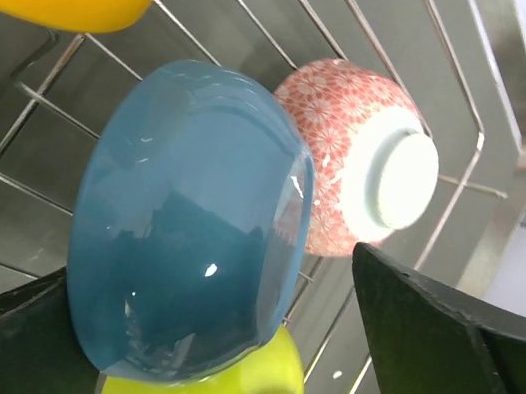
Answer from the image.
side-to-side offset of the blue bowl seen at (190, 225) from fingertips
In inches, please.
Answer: 0.4 in left.
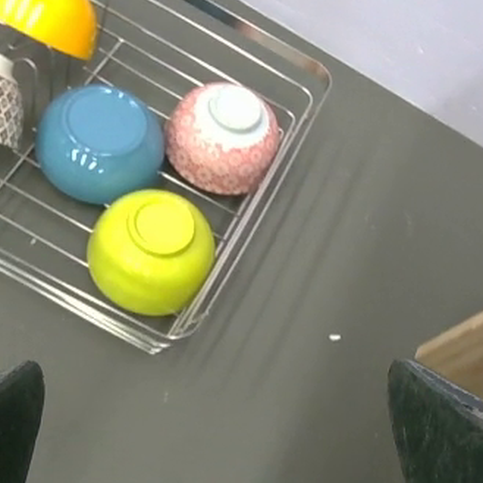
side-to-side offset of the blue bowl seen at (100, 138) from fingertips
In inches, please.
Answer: 4.1 in left.
